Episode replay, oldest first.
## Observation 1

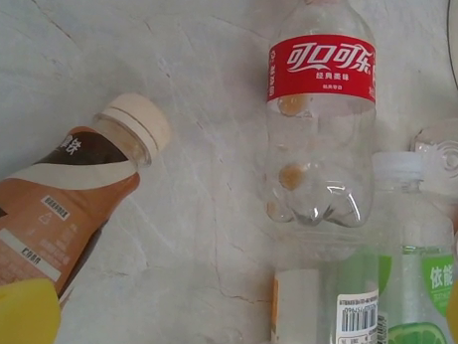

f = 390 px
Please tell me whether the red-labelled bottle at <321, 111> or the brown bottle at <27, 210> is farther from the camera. the red-labelled bottle
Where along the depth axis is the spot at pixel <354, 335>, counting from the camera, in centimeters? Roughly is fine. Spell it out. twenty centimetres
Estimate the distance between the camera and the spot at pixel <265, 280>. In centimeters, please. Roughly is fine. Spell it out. twenty-four centimetres
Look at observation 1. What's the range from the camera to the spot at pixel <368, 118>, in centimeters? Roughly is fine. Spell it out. twenty-one centimetres
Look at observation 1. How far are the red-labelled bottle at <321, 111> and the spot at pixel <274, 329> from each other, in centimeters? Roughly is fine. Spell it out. twelve centimetres
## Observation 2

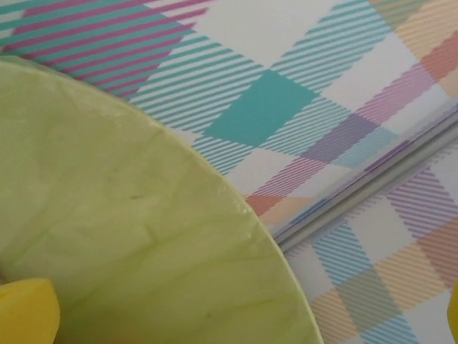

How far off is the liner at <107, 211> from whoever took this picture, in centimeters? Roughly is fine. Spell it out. twenty-seven centimetres
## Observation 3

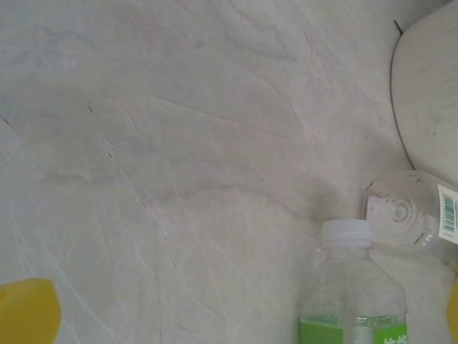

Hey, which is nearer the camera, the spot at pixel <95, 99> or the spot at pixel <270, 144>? the spot at pixel <95, 99>
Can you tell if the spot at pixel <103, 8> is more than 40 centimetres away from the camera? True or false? false
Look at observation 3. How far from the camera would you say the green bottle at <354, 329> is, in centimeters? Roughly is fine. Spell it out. twenty-two centimetres
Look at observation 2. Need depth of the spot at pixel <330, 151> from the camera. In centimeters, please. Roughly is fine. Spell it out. fifty-two centimetres
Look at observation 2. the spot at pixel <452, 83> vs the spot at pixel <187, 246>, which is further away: the spot at pixel <452, 83>
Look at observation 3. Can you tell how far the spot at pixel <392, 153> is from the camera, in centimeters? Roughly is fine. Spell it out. thirty-five centimetres
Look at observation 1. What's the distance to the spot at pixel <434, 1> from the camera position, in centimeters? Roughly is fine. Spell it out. thirty-three centimetres
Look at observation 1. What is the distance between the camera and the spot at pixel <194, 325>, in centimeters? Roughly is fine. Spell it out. twenty-two centimetres
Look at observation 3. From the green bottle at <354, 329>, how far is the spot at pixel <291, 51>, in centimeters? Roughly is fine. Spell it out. twenty centimetres
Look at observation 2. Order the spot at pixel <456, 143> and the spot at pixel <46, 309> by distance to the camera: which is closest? the spot at pixel <46, 309>
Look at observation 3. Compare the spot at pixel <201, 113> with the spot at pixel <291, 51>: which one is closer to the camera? the spot at pixel <201, 113>
